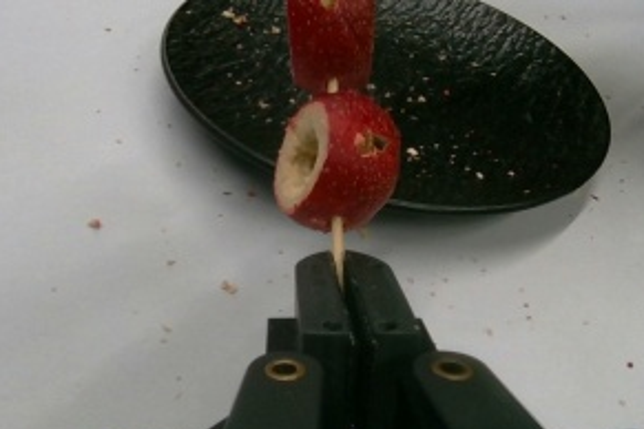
The distance from the cut red fruit at (341,147) to the black plate at (494,105) is 19.0 centimeters.
The cut red fruit at (341,147) has a depth from the camera of 8.2 centimeters.
The cut red fruit at (341,147) is roughly 2.4 centimeters across.
